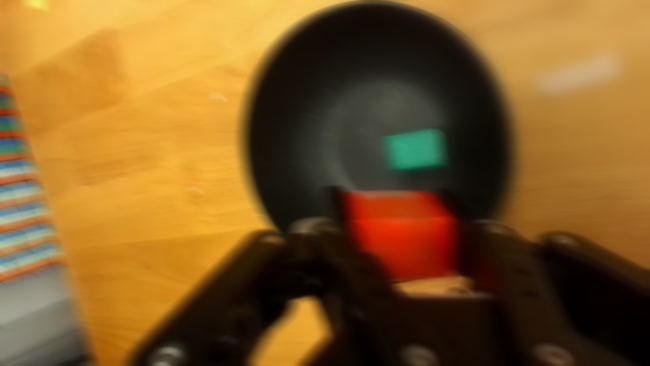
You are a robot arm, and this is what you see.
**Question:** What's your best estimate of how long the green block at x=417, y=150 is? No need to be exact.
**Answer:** 4 cm

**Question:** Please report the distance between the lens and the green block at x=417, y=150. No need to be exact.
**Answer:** 25 cm

